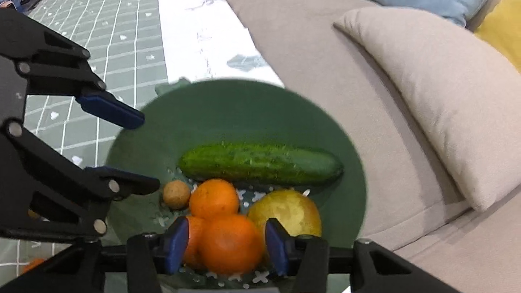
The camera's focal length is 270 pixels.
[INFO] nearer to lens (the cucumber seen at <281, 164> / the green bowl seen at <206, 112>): the cucumber
